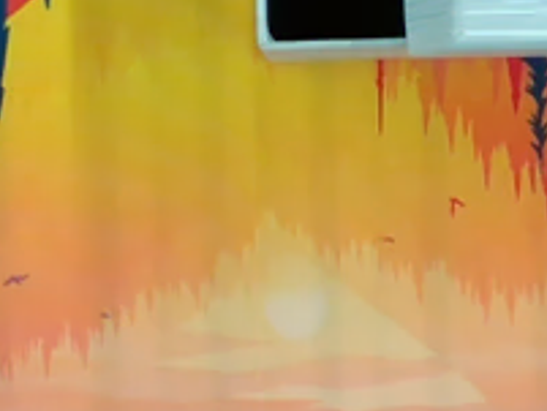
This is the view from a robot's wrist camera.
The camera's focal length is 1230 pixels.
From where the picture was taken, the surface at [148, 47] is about 44 cm away.
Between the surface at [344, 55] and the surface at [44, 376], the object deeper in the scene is the surface at [44, 376].
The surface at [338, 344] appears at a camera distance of 45 cm.
